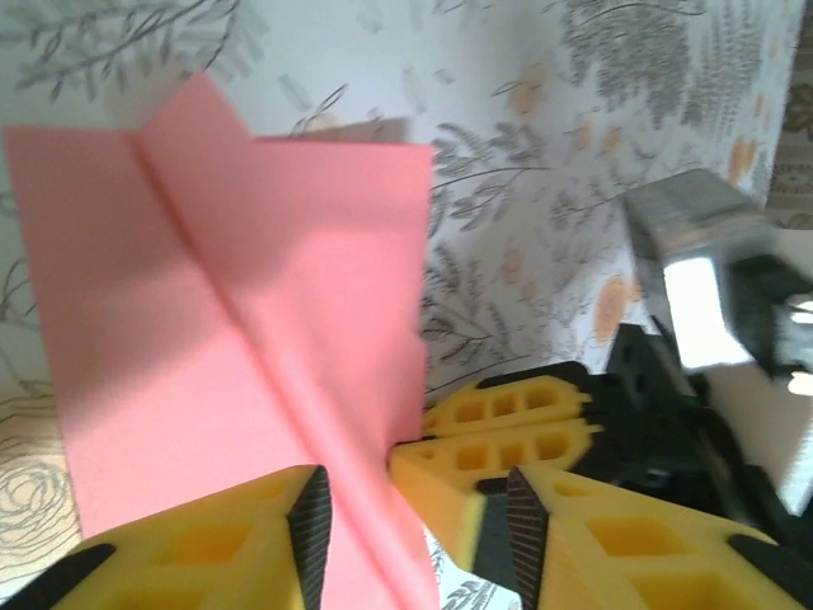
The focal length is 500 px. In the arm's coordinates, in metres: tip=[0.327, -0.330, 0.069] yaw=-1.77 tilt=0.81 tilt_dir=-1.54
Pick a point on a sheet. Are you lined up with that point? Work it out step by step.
Sheet: at (551, 104)
Spot straight below the gripper: (271, 397)
Offset right in the picture ≈ 0.128 m
Offset up in the picture ≈ 0.079 m
Picture right, in the arm's axes = (cos(yaw), sin(yaw)) = (cos(-1.77), sin(-1.77)) = (-0.198, -0.980)
Picture up, in the arm's axes = (-sin(yaw), cos(yaw)) = (0.980, -0.198)
Move = offset right × picture right + offset up × picture up = 0.128 × (-0.198, -0.980) + 0.079 × (0.980, -0.198) = (0.052, -0.141) m
New position = tip + move = (0.327, -0.330) + (0.052, -0.141) = (0.379, -0.471) m
Distance to move = √(0.052² + (-0.141)²) = 0.150 m
Lined up (within 0.02 m)? 0.150 ≥ 0.02, so no
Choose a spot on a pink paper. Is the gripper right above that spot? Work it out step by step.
Pink paper: at (226, 280)
Spot straight below the gripper: (271, 397)
Offset right in the picture ≈ -0.009 m
Offset up in the picture ≈ 0.034 m
Picture right, in the arm's axes = (cos(yaw), sin(yaw)) = (cos(-1.77), sin(-1.77)) = (-0.198, -0.980)
Picture up, in the arm's axes = (-sin(yaw), cos(yaw)) = (0.980, -0.198)
Move = offset right × picture right + offset up × picture up = -0.009 × (-0.198, -0.980) + 0.034 × (0.980, -0.198) = (0.035, 0.002) m
New position = tip + move = (0.327, -0.330) + (0.035, 0.002) = (0.362, -0.328) m
Distance to move = √(0.035² + 0.002²) = 0.035 m
Lined up (within 0.02 m)? 0.035 ≥ 0.02, so no
